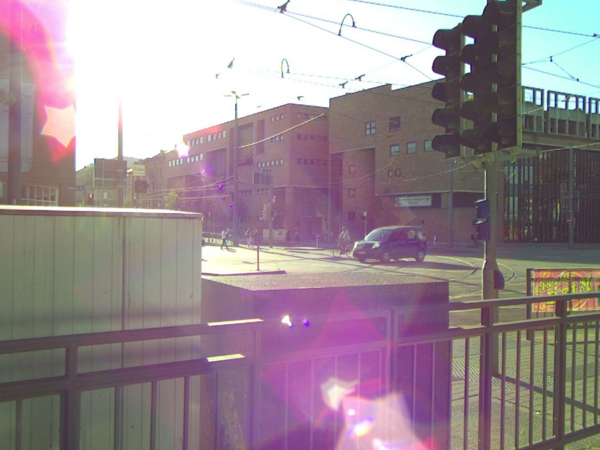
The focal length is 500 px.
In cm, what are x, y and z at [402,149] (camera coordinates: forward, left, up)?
(6936, -1347, 974)

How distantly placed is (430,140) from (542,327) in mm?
4388

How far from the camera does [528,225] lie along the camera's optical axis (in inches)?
2710

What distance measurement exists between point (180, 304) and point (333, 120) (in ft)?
231

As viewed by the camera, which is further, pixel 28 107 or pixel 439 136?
pixel 28 107

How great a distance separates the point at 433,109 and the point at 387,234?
73.4ft

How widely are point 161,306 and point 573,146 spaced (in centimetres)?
8023

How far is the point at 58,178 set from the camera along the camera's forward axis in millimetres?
25937

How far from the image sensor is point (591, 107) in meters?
77.2

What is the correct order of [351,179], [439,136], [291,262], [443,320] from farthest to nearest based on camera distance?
[351,179] > [291,262] > [443,320] > [439,136]

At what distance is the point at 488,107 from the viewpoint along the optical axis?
16.1 ft

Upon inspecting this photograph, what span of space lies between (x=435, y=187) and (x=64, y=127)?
163 ft

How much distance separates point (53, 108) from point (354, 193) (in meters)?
53.7

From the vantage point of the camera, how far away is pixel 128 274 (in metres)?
15.5

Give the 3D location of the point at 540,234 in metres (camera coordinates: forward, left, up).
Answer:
(69.81, -31.11, -1.24)

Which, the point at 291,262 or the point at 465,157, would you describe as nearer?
the point at 465,157

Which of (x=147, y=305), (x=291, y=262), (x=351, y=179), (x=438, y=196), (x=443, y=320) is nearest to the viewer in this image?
(x=443, y=320)

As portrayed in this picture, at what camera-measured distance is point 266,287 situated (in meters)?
12.8

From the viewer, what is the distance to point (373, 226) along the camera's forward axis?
72.6m

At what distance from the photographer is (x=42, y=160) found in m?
25.4

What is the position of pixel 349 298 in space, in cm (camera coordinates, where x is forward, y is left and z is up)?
(1130, -105, -155)

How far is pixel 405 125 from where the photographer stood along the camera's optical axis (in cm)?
6910

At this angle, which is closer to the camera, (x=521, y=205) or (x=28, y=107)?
(x=28, y=107)
